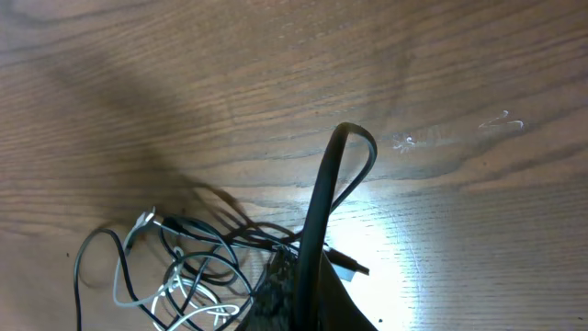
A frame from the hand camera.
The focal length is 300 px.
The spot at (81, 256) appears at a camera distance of 37.4 cm.
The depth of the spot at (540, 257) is 21.7 cm.
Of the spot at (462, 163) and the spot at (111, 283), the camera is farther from the spot at (111, 283).
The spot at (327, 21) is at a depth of 21.5 cm.
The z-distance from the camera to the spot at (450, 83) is 20.3 cm.
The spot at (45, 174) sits 35.0 cm from the camera.
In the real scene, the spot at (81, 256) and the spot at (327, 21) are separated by 39.9 cm, point to point.
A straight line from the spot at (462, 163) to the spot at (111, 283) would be 41.2 cm long.
